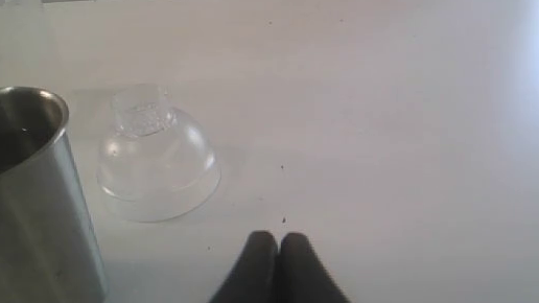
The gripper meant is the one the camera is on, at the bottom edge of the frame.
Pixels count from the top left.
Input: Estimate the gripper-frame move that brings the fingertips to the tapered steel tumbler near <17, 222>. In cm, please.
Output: 11.5 left, then 4.0 down, then 10.8 forward
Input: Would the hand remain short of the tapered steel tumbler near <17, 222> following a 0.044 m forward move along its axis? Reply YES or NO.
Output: YES
